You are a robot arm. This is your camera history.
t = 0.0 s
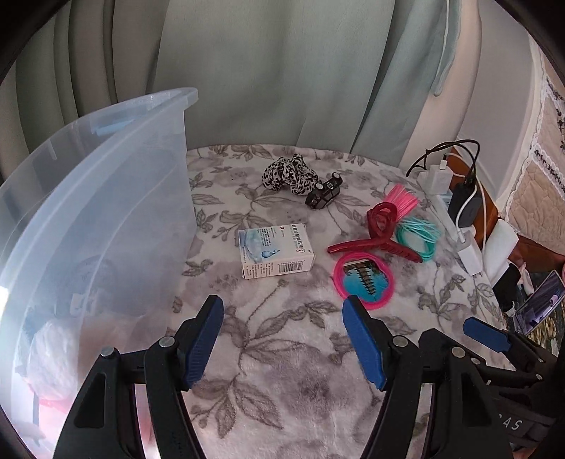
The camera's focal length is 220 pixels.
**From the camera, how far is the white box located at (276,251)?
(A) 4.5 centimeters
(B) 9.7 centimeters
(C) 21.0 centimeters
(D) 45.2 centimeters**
(C) 21.0 centimeters

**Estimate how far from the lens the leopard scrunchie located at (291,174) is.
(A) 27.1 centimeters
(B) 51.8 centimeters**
(A) 27.1 centimeters

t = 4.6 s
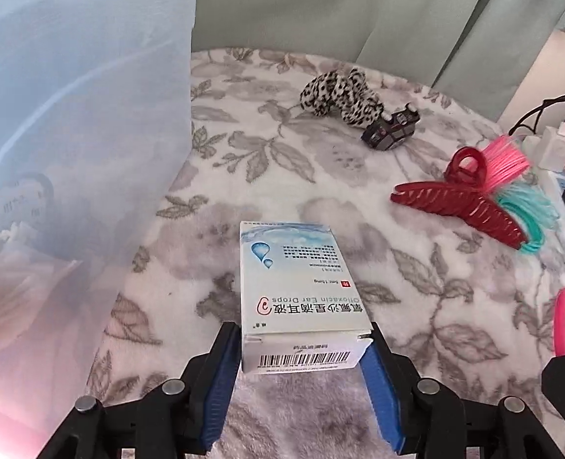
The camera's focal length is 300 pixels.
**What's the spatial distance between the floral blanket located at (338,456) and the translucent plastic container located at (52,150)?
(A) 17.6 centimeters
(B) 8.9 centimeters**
(A) 17.6 centimeters

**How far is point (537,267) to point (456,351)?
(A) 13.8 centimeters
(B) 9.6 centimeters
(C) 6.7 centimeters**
(A) 13.8 centimeters

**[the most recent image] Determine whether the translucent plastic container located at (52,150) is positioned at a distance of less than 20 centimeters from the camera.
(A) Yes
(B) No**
(A) Yes

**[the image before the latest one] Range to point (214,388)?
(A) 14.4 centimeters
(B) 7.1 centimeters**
(A) 14.4 centimeters

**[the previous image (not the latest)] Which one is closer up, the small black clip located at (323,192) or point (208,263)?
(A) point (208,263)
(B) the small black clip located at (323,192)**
(A) point (208,263)

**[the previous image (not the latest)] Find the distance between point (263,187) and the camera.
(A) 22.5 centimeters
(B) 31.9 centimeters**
(B) 31.9 centimeters

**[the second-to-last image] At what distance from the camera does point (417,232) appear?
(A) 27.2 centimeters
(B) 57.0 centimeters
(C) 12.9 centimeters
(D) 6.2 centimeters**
(A) 27.2 centimeters

